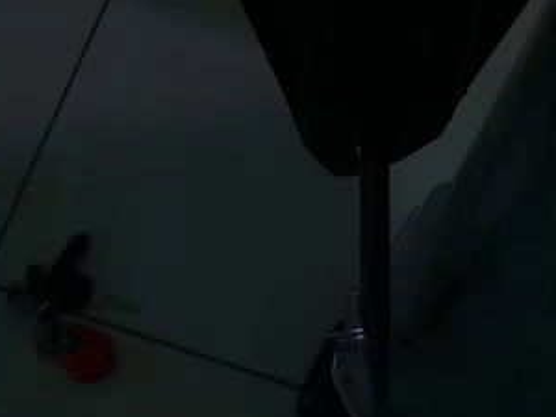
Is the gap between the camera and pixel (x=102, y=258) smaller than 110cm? yes
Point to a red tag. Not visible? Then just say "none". (x=91, y=356)
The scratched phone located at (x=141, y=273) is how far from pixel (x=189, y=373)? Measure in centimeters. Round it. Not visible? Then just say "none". none
